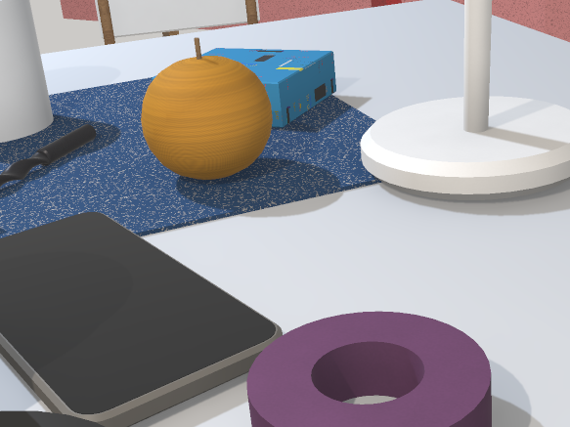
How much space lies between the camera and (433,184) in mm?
408

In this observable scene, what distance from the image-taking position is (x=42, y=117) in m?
0.576

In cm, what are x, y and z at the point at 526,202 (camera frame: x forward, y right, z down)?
(40.6, 10.7, -0.5)

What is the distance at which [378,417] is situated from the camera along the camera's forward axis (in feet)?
0.788

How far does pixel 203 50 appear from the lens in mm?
753

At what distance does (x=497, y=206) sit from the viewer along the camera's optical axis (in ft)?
1.330

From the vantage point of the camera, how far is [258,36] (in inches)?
30.81

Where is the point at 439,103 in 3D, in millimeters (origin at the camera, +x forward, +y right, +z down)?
(488, 82, -58)

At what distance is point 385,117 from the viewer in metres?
0.474

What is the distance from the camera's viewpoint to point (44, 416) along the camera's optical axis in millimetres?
248

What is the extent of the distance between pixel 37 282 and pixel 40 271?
0.010 m

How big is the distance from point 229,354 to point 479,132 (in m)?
0.200

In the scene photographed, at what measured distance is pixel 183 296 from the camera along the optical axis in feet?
1.094

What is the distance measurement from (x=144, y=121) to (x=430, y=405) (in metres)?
0.250

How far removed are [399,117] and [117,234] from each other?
16.1cm

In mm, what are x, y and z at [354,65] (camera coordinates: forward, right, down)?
(660, 50, -105)
